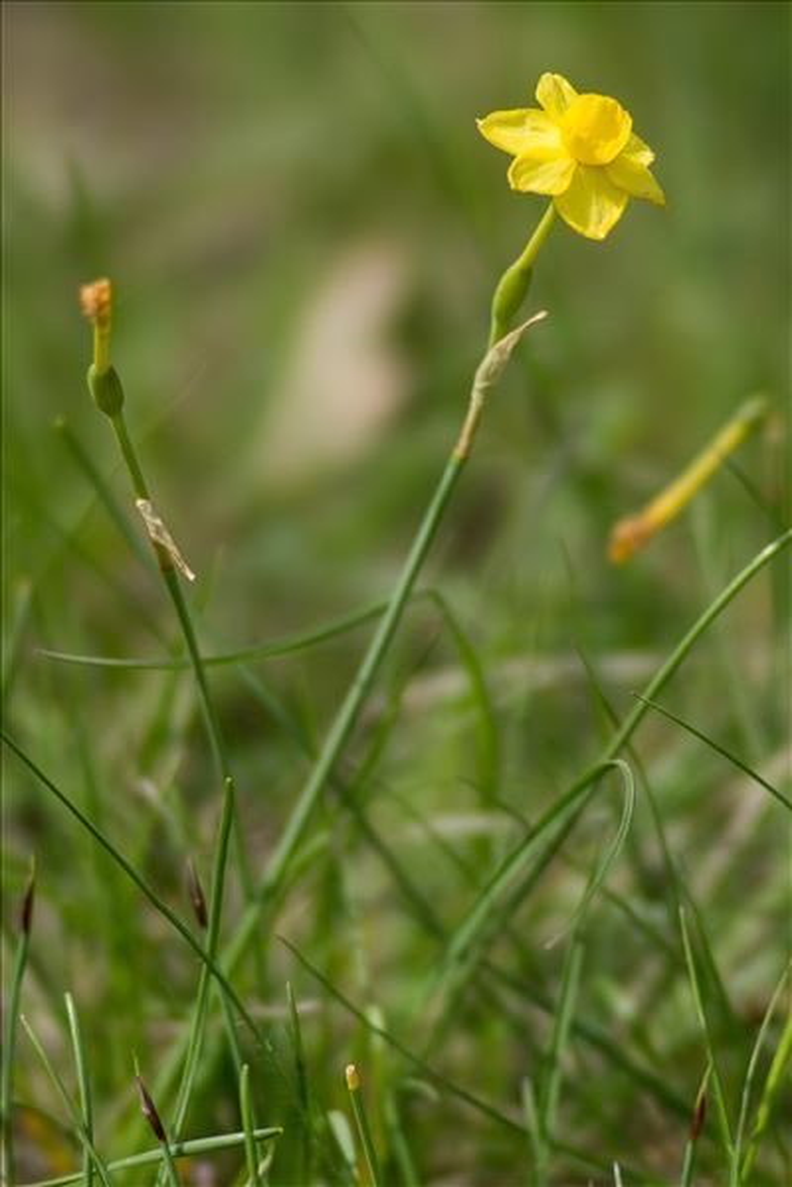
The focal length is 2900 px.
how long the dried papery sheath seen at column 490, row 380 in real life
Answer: 2.4 centimeters.
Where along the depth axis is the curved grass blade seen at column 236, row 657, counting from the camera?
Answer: 44.8 centimeters.
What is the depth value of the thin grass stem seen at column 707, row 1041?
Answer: 39.4 centimeters.
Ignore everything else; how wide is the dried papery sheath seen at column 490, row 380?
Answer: 0.3 centimeters.
